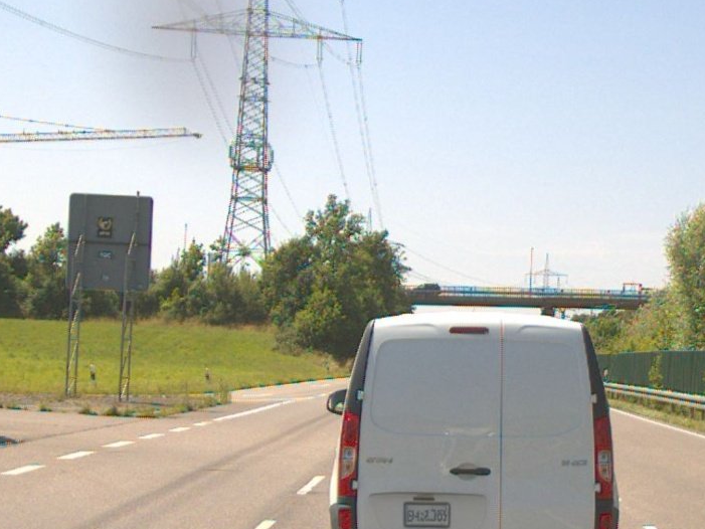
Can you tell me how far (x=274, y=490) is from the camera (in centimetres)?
1863

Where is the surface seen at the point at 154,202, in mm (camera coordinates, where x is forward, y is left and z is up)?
(45896, 5459, 1607)

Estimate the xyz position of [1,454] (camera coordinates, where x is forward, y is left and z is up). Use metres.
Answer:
(24.34, 5.15, -2.67)

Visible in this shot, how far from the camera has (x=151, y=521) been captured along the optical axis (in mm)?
15036

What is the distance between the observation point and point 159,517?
15.4 meters

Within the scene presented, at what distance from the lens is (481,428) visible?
935cm

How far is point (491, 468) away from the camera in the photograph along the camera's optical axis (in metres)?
9.33

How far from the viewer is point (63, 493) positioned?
712 inches

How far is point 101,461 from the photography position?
915 inches

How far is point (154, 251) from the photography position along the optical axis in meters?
45.9

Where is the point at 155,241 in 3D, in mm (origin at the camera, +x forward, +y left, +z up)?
(45787, 5439, 579)

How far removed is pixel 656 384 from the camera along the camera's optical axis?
5213cm
